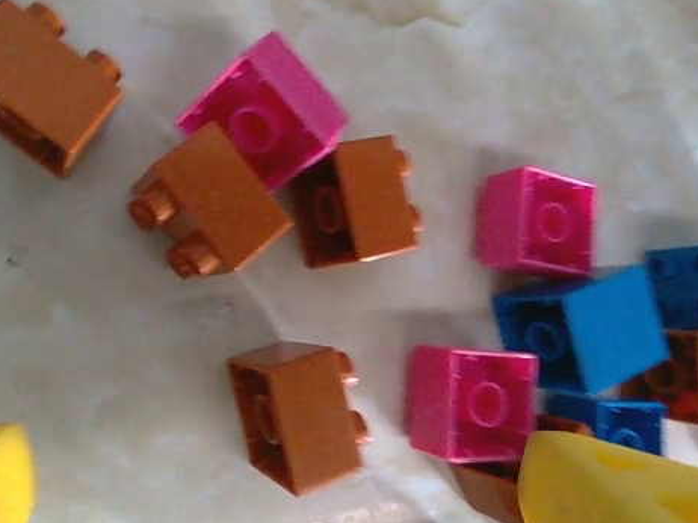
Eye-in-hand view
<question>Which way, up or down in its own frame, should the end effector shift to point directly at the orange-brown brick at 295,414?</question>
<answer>It's down in the gripper's frame.</answer>
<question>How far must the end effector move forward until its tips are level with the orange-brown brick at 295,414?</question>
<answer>4.0cm from the fingertips.</answer>
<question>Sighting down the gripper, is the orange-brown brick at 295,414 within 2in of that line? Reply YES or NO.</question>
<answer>YES</answer>
